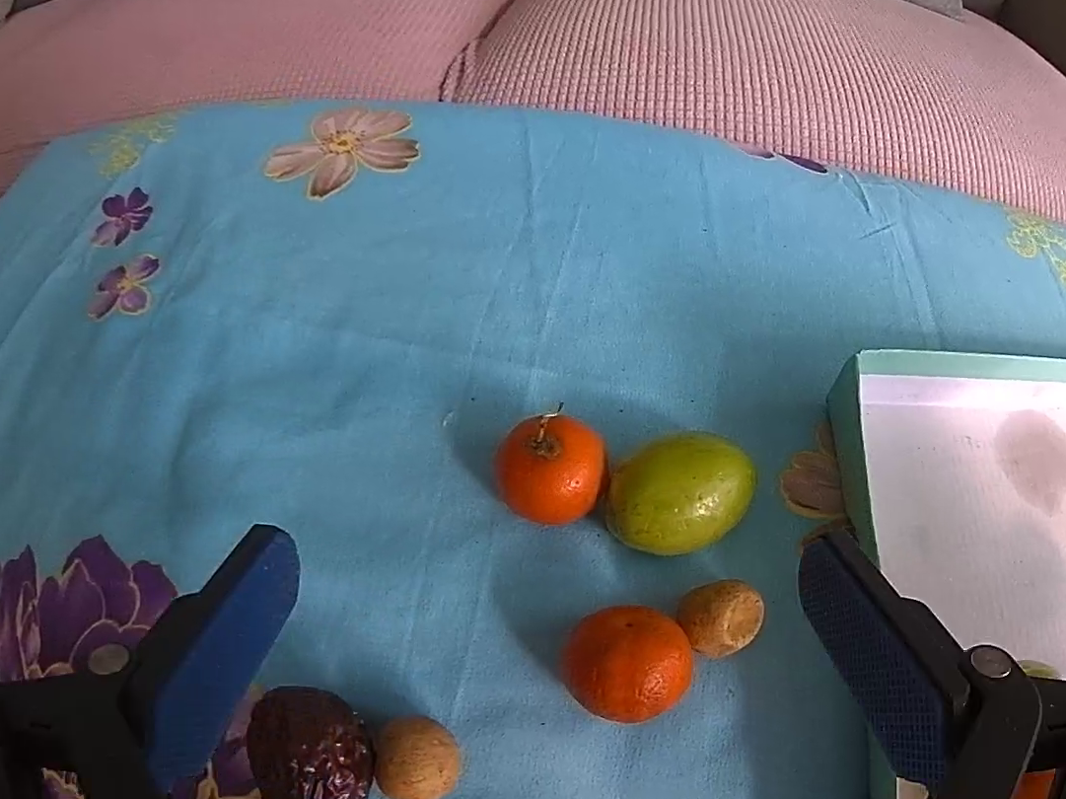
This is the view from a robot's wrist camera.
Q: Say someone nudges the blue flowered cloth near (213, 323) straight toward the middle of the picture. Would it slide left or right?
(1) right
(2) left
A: 1
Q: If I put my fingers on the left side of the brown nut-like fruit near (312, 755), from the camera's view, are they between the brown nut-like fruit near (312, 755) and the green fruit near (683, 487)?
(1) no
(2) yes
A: 1
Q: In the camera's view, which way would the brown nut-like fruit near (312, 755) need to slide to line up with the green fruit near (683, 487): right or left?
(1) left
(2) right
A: 2
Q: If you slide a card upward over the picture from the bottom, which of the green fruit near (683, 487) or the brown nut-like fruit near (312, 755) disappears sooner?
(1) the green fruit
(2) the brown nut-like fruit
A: 2
